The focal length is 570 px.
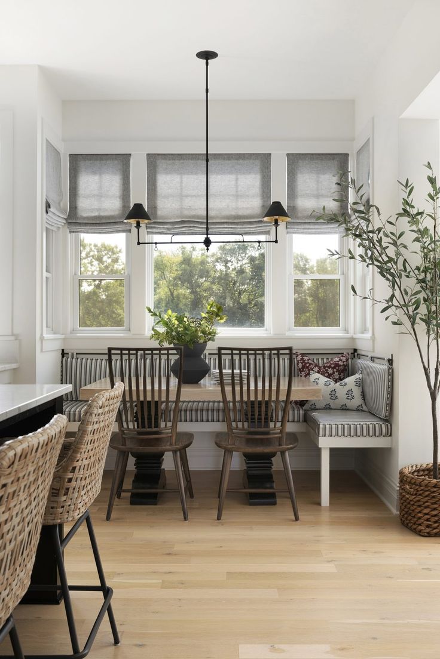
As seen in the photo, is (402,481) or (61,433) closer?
(61,433)

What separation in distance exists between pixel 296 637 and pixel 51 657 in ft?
2.87

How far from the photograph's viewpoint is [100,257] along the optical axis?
4.88 m

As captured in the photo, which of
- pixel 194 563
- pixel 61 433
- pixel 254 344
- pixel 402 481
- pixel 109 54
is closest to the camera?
pixel 61 433

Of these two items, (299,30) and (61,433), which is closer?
(61,433)

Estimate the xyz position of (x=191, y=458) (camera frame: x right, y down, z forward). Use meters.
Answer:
(-0.23, 1.06, 4.72)

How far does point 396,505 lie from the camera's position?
356cm

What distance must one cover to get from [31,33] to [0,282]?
1.65 meters

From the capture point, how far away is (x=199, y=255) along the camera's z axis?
15.9 feet

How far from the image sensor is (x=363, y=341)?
4.43 m

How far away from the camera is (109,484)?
4.25 meters

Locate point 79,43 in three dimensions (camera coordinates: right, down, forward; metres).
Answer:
(-0.93, -1.91, 3.81)

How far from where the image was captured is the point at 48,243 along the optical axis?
469 centimetres

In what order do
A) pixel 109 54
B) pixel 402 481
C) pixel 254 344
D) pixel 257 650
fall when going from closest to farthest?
pixel 257 650
pixel 402 481
pixel 109 54
pixel 254 344

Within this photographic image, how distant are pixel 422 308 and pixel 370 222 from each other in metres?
0.66

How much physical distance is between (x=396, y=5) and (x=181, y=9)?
4.14 ft

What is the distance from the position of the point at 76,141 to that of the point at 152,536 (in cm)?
326

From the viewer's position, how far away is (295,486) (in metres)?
4.18

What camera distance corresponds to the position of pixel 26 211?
4086mm

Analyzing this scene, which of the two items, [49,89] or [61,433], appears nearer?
[61,433]

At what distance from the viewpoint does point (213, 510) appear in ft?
12.0

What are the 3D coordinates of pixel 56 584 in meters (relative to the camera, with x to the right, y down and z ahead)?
(-0.69, 1.07, 2.40)

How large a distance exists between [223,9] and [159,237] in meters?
1.91
